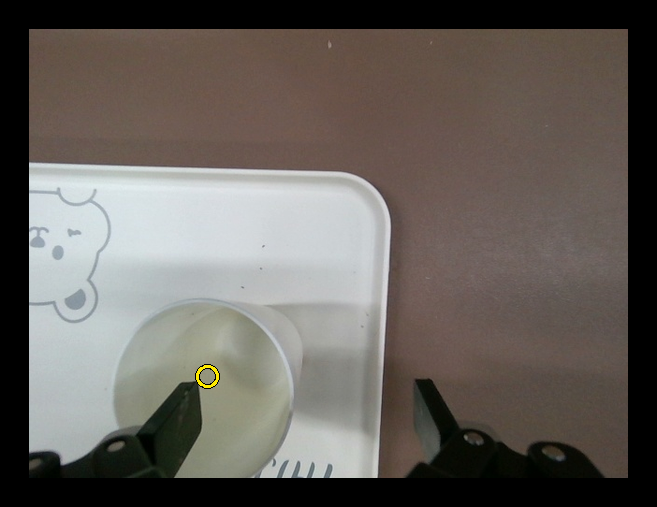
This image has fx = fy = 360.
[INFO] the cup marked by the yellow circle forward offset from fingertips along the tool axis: 0.052 m.
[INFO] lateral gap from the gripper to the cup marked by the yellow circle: Left 0.063 m.
